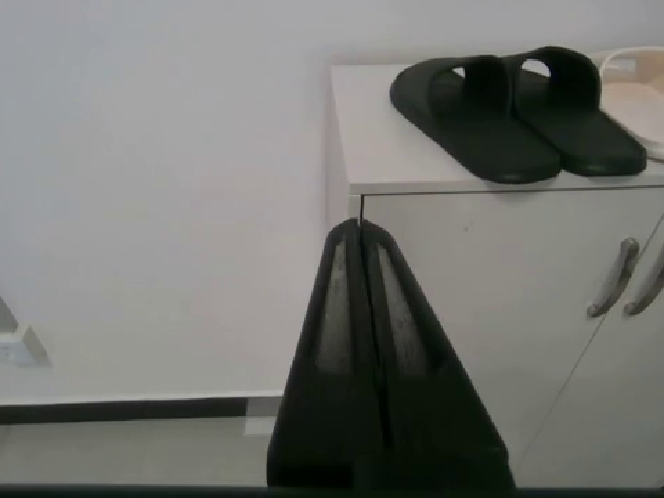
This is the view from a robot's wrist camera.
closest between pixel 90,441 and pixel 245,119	Pixel 245,119.
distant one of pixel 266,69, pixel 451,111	Pixel 266,69.
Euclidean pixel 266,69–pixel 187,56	7.9 cm.
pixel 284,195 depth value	54.7 cm.
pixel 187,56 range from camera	44.8 cm.
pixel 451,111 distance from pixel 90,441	80.4 cm.
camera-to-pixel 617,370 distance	42.4 cm.
